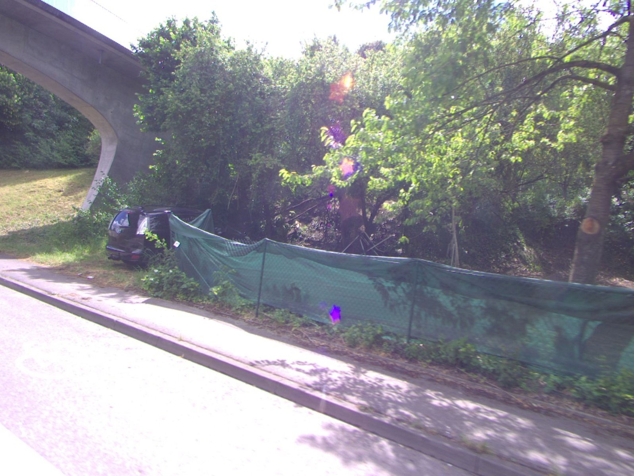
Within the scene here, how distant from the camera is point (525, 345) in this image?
4.87 m

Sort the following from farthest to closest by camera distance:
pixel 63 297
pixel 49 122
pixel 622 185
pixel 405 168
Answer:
pixel 49 122
pixel 63 297
pixel 405 168
pixel 622 185

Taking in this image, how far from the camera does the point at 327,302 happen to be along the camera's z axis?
250 inches

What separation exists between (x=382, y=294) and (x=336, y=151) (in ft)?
7.24

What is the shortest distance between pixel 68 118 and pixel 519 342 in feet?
105

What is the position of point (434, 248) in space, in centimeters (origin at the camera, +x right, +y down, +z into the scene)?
(485, 43, 1604)

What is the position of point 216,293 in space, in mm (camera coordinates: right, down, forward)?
(-1732, 921, 6749)

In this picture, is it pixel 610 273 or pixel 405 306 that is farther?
pixel 610 273

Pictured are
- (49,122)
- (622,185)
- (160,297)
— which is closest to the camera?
(622,185)

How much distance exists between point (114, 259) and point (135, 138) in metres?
10.1

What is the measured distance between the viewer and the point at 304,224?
18270mm

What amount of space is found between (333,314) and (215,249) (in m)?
2.67

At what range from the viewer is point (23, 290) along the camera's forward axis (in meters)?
7.26

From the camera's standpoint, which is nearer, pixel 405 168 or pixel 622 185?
pixel 622 185

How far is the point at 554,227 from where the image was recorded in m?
18.1

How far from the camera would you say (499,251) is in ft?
53.3

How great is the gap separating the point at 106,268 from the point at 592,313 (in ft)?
33.9

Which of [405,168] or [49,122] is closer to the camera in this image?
[405,168]

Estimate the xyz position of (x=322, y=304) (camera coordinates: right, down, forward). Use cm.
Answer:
(9, 106, 647)

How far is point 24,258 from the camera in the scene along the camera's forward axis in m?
11.1

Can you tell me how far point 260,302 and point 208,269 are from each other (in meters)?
1.67

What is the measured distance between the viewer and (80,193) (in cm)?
2213

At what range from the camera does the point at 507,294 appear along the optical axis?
4.69 m
